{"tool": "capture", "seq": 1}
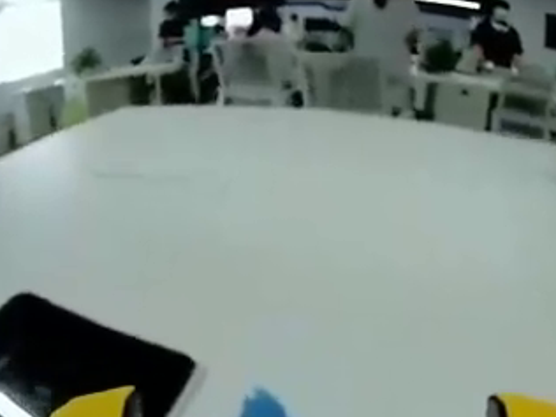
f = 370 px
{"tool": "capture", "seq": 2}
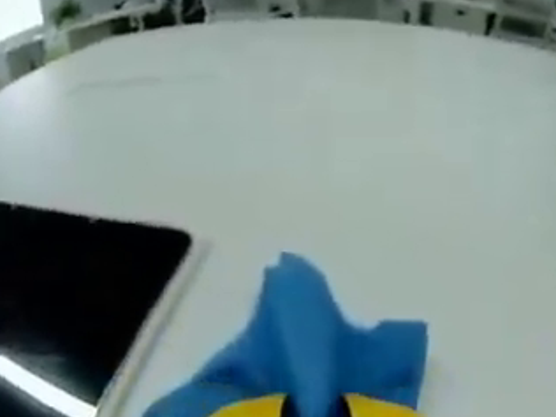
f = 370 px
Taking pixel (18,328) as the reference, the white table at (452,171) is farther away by 0.10 m.
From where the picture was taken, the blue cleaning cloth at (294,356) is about 0.11 m away.
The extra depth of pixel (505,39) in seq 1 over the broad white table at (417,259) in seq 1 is 2.85 m.
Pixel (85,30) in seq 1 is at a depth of 5.02 m.
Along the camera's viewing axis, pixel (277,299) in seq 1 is 0.32 m out.
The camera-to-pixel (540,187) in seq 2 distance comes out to 0.22 m.
